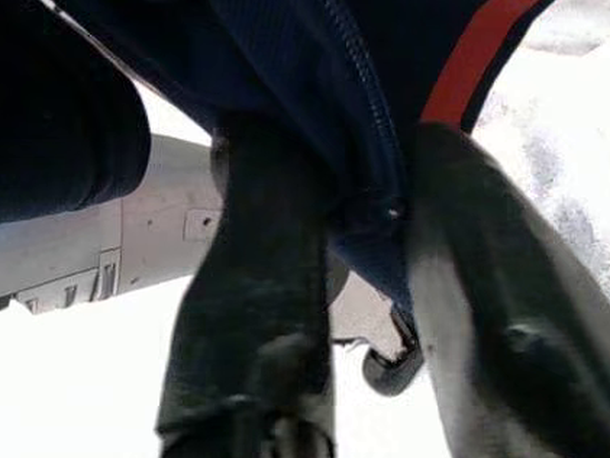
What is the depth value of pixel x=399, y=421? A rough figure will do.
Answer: Roughly 71 centimetres.
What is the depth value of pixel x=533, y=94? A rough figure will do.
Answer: Roughly 73 centimetres.
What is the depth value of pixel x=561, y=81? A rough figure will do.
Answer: Roughly 72 centimetres.
